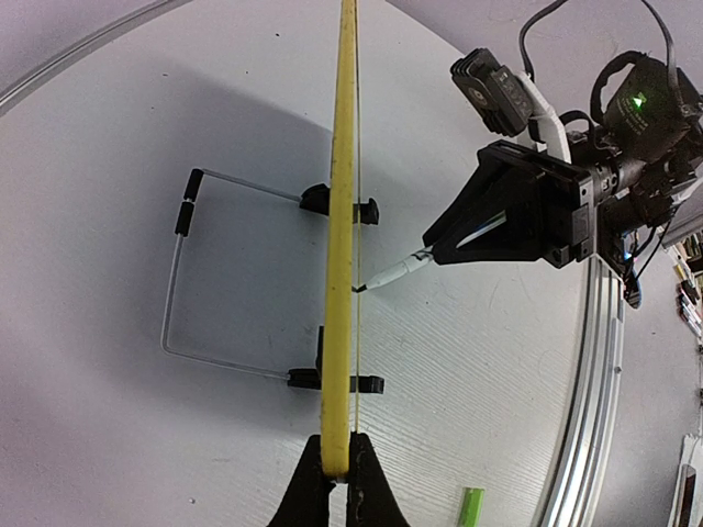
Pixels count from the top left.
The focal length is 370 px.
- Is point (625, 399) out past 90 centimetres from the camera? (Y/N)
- N
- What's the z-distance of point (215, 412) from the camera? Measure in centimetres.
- 24.2 centimetres from the camera.
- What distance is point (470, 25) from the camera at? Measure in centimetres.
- Estimated at 58.8 centimetres.
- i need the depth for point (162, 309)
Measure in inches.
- The camera is 10.1 inches from point (162, 309).
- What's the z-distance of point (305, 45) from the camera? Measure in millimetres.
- It's about 444 millimetres away.
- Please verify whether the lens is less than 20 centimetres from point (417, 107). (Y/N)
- N
